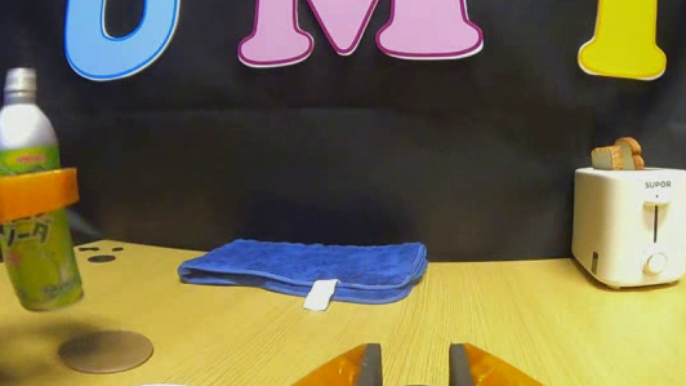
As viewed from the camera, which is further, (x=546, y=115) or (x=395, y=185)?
(x=395, y=185)

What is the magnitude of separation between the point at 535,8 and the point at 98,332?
0.770m

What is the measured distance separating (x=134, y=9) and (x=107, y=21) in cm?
7.1

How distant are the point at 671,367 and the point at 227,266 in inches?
23.89

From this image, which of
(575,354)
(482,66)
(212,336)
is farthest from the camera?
(482,66)

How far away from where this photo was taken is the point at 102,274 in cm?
62.6

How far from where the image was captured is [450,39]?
22.43 inches

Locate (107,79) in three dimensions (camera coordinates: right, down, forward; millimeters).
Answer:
(-472, -237, 690)

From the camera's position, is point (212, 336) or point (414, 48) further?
point (414, 48)

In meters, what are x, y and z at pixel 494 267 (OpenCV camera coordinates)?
(0.246, 0.144, 0.641)

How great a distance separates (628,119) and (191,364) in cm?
71.5

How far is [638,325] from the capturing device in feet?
1.079

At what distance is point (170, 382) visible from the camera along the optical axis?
30.2 centimetres

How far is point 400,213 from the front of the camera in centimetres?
68.6

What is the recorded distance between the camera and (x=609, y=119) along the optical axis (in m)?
0.557

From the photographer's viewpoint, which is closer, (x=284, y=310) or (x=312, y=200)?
(x=284, y=310)

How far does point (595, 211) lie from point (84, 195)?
97.6 cm

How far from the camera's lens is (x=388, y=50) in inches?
23.44

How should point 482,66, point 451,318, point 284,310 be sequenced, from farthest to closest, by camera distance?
point 482,66, point 284,310, point 451,318

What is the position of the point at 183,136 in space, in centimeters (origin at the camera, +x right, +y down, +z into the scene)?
(-29.3, -11.1, 70.9)

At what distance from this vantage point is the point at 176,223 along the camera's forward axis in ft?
2.552

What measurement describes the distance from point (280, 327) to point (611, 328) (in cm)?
36.0

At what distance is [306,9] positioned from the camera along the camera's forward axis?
0.600 meters
